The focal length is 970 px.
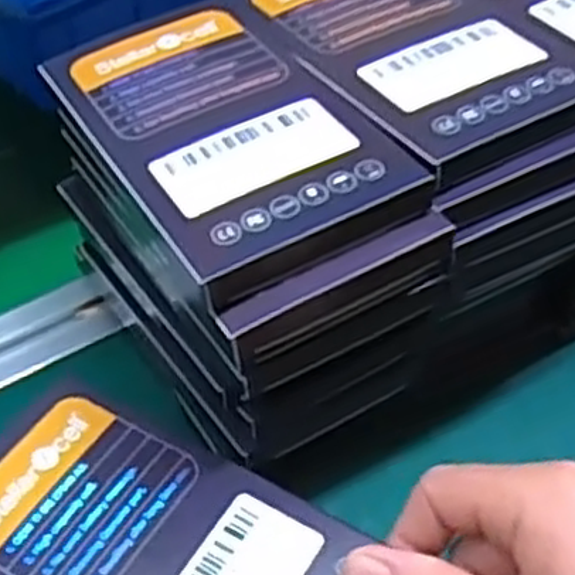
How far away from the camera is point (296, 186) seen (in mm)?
289

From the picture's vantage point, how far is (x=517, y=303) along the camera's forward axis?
0.40m

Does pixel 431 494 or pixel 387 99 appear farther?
pixel 387 99

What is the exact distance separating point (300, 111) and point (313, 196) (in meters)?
0.04

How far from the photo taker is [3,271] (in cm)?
59.5

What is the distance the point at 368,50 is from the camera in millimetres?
345

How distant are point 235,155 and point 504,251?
9.7 centimetres

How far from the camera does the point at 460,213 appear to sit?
1.023 ft

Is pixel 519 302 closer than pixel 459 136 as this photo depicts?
No

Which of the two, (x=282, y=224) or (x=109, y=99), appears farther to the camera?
(x=109, y=99)

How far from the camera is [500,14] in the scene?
14.28 inches

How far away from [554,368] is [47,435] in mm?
222

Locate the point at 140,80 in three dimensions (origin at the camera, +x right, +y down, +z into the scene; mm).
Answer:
(-51, -72, 335)

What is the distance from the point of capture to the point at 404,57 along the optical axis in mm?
340

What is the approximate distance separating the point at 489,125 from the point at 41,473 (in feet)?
0.59

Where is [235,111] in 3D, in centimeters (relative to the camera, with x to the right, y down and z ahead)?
(-1.7, -5.8, 31.9)

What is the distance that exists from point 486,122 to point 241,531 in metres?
0.15

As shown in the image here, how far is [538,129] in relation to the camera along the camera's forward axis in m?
0.32

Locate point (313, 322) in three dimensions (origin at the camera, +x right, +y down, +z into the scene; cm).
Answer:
(0.8, 1.1, 29.8)

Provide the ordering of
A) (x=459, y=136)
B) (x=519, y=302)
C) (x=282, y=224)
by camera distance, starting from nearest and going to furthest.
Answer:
(x=282, y=224) → (x=459, y=136) → (x=519, y=302)

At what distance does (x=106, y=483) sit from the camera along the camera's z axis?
0.986 feet

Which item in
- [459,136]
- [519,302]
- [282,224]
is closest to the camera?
[282,224]

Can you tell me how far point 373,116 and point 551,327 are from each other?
0.484 ft
